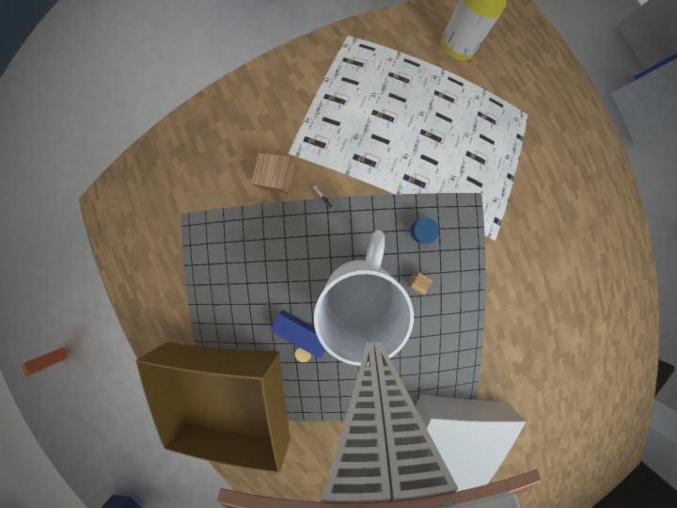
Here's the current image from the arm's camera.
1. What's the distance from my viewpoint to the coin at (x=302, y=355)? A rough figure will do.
14 in
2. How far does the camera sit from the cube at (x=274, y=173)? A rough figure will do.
12 in
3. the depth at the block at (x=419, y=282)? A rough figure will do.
13 in
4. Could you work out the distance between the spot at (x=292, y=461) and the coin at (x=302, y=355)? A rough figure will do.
8 in
